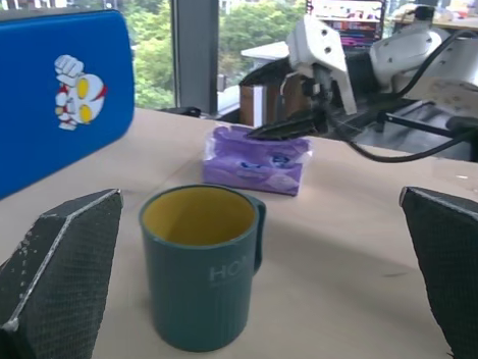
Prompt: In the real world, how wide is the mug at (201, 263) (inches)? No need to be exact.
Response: 3 inches

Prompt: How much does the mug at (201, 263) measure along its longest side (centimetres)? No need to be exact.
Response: 11 centimetres

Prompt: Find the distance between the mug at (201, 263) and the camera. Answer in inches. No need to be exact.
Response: 9 inches

